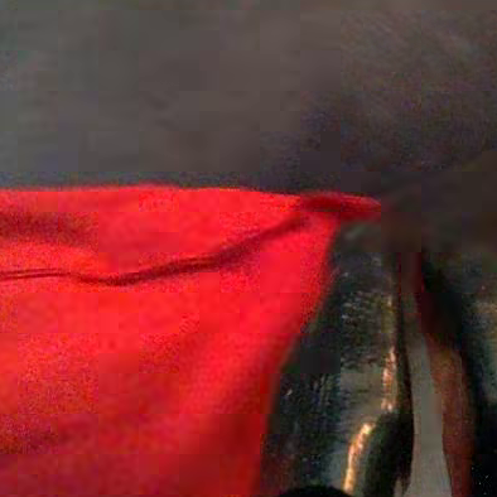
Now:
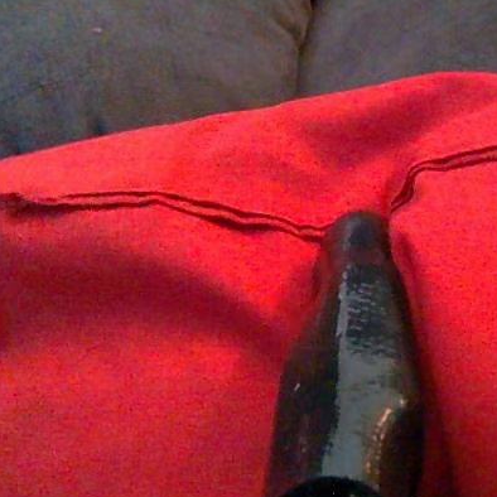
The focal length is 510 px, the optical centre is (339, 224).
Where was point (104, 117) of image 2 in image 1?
out of view
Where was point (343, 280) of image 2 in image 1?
on the gripper
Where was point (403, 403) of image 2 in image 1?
on the gripper
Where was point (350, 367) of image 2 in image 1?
moved
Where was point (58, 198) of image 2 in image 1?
out of view
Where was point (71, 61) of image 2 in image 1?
out of view
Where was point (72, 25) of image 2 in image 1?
out of view
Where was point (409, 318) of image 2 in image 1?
on the gripper
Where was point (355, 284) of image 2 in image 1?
on the gripper
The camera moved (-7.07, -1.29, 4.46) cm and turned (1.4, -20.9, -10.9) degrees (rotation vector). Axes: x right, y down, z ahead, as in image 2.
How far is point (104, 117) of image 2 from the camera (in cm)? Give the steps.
Match in image 1: out of view, so can't triangulate
Depth by eye ≈ 18.5 cm
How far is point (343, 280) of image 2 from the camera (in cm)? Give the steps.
Match in image 1: it moves with the camera, so can't triangulate
Depth by eye ≈ 6.8 cm
